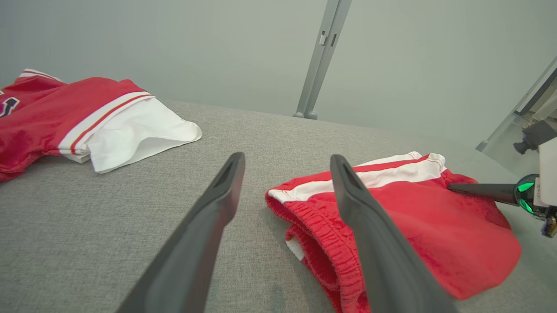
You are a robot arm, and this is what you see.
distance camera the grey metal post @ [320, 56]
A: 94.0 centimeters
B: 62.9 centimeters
B: 62.9 centimeters
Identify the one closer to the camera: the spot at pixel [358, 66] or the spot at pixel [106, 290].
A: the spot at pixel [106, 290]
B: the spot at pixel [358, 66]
A: the spot at pixel [106, 290]
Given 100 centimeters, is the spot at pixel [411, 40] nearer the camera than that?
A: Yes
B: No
A: Yes
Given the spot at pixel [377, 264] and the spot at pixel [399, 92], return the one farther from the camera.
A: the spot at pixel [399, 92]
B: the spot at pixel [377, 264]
A: the spot at pixel [399, 92]
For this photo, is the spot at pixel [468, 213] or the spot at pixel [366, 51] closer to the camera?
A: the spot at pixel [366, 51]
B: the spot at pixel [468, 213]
B: the spot at pixel [468, 213]
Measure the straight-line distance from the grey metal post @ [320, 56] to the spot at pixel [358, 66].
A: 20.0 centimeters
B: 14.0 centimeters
B: 14.0 centimeters
